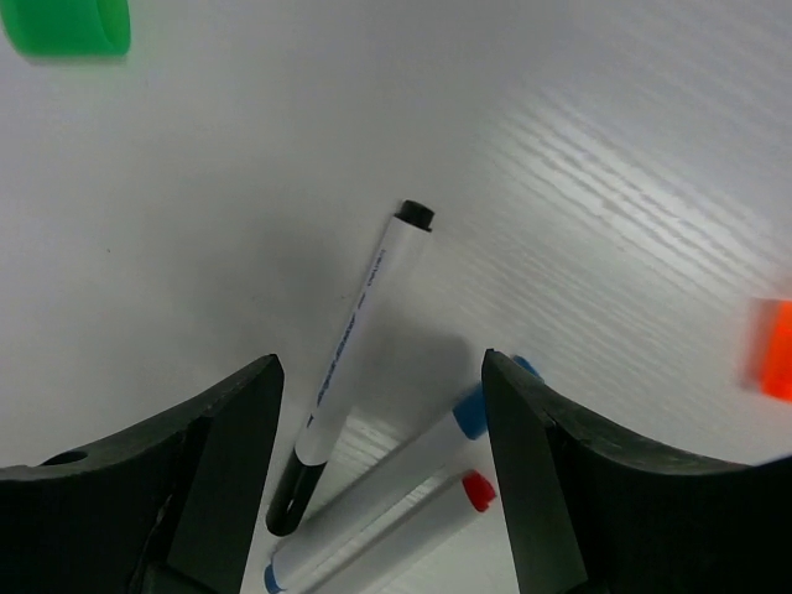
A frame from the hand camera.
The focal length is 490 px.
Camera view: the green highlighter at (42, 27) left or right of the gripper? left
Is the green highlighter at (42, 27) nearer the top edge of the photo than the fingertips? yes
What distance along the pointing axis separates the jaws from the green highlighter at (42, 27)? 74 mm
